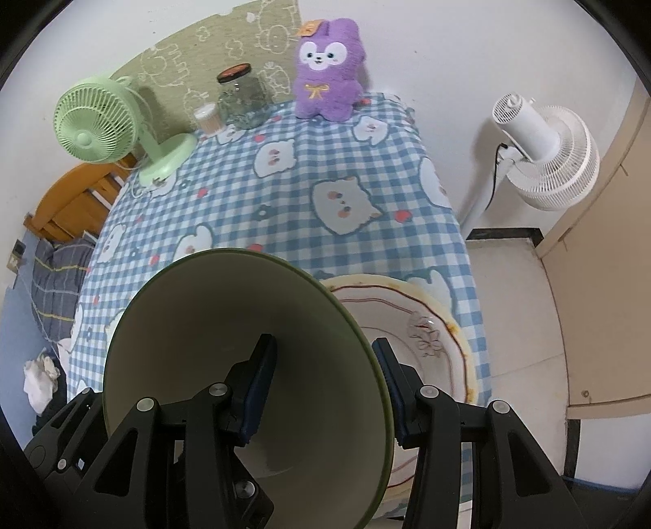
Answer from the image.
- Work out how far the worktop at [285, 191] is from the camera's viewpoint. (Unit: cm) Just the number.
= 34.8
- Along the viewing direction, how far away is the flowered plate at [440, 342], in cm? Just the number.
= 18.9
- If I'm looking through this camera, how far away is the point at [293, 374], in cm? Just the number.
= 11.3
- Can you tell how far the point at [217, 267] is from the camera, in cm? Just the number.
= 9.8
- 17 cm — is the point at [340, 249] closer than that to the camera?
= no
